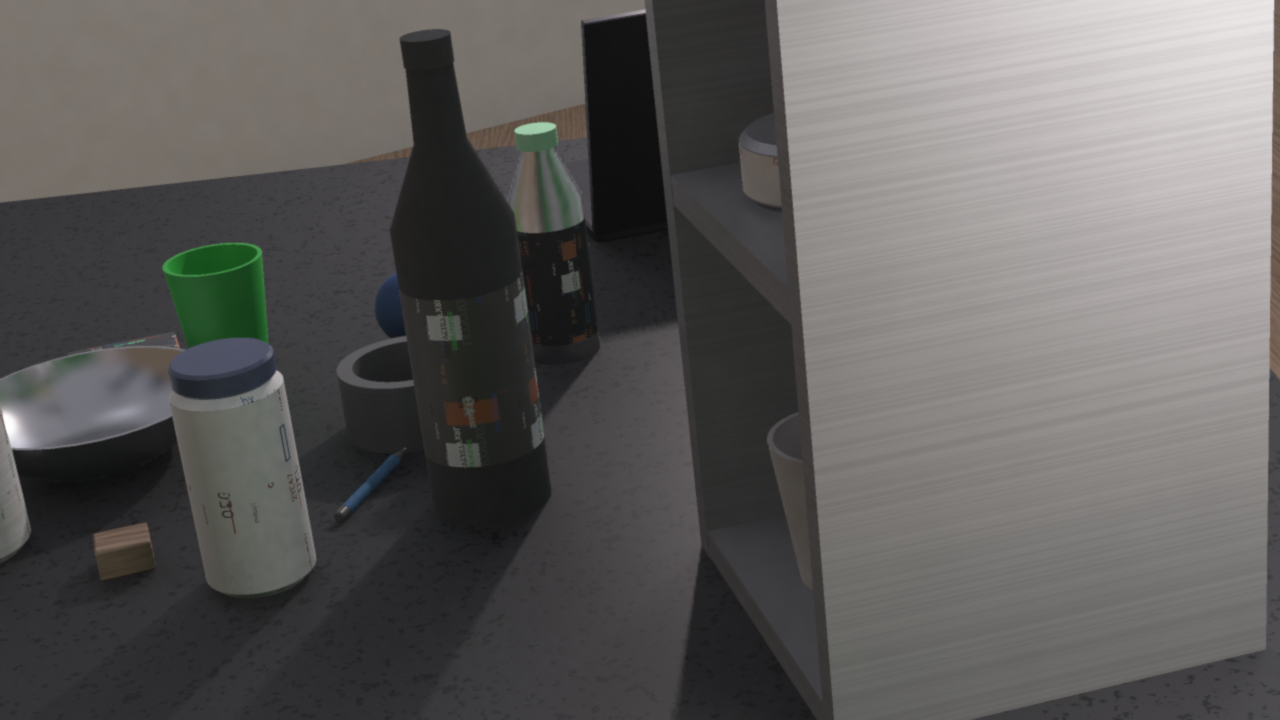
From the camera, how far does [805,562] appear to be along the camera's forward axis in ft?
3.609

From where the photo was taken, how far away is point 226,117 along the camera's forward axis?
4232mm

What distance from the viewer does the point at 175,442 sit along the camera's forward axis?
4.566 feet

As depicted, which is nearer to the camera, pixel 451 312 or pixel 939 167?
pixel 939 167

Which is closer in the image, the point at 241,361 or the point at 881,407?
the point at 881,407

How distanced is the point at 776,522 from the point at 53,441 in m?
0.565

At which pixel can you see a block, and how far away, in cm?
(123, 551), 124.3 cm

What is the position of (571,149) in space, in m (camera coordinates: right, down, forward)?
(-0.068, -0.210, 2.031)

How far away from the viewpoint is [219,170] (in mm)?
4256

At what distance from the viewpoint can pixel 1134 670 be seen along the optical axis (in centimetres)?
102.0

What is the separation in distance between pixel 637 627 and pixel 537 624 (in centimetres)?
5.8

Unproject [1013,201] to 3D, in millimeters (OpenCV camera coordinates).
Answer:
(168, -71, 913)

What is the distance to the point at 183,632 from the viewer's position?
1174 mm

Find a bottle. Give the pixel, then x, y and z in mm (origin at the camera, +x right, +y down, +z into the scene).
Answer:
(464, 309), at (-104, -30, 1209)

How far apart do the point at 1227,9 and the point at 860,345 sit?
8.71 inches

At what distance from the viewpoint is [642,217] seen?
1.747 m

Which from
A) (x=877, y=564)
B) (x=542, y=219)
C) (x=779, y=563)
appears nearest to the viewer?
(x=877, y=564)

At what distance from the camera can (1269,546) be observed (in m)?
1.134

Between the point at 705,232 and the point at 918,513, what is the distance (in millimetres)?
195
